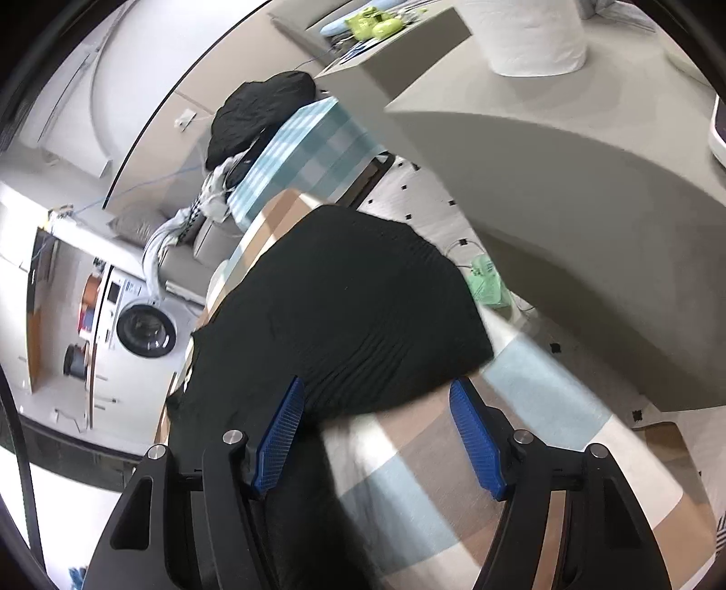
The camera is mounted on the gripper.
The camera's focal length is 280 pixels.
How much farther the point at <336, 352> is than the point at <494, 396> from the camera: 73 mm.
The real-world distance between the point at <494, 396> and the point at <399, 346> is approximately 64 mm.
Looking through the camera, the point at <362, 387> is about 162 mm away.
